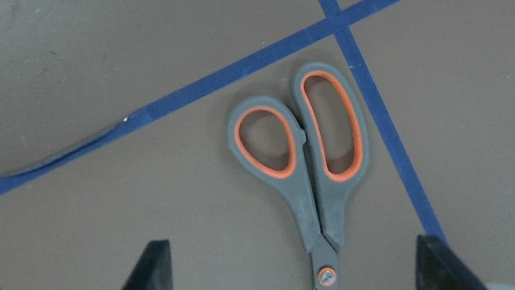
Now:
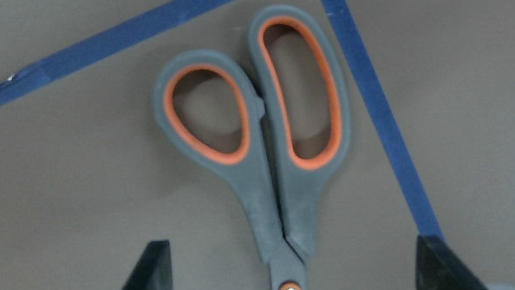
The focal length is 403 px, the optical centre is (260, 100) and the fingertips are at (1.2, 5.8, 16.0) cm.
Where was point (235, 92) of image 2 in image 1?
[284, 126]
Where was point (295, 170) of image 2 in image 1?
[329, 182]
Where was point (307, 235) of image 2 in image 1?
[338, 231]
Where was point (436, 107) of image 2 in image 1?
[433, 133]
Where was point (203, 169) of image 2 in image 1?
[262, 182]
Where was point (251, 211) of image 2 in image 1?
[298, 213]
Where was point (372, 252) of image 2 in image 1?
[388, 244]
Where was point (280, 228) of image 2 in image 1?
[318, 226]
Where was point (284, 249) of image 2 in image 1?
[321, 241]
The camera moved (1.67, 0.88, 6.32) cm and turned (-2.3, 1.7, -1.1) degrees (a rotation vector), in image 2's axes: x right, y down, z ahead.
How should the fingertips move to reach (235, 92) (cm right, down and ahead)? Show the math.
Same point in image 1: (284, 126)
Lens distortion: small
Corrected for the turn = (284, 126) rotated by (2.3, -1.7, 1.1) degrees = (272, 110)
Shift in x = 272 - 235 = 37 px
Pixels from centre = 272 - 260 = 12 px
Depth = (focal length * move right - pixels from centre * move ahead) / shift = (403 * 1.67 - 12 * 6.32) / 37 = (673.01 - 75.84) / 37 = 597.17 / 37 = 16.1 cm
Right of the camera = (x - centre x) * depth / focal length = (235 - 260) * 16.1 / 403 = -1.0 cm
Down from the camera = (y - centre y) * depth / focal length = (92 - 100) * 16.1 / 403 = -0.3 cm
Offset = (right, down, depth) - fingertips = (-1.0, -0.3, 16.1) - (1.2, 5.8, 16.0) = (-2.2, -6.1, 0.1) cm
Between the fingers? no
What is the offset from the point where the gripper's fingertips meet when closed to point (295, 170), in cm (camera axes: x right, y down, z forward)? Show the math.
Same point in image 1: (329, 182)
Lens distortion: small
Corrected for the turn = (329, 182) rotated by (2.3, -1.7, 1.1) degrees = (315, 166)
Shift in x = 315 - 295 = 20 px
Pixels from centre = 315 - 260 = 55 px
Depth = (focal length * move right - pixels from centre * move ahead) / shift = (403 * 1.67 - 55 * 6.32) / 20 = (673.01 - 347.6) / 20 = 325.41 / 20 = 16.3 cm
Right of the camera = (x - centre x) * depth / focal length = (295 - 260) * 16.3 / 403 = 1.4 cm
Down from the camera = (y - centre y) * depth / focal length = (170 - 100) * 16.3 / 403 = 2.8 cm
Offset = (right, down, depth) - fingertips = (1.4, 2.8, 16.3) - (1.2, 5.8, 16.0) = (0.2, -3.0, 0.3) cm
Between the fingers? no
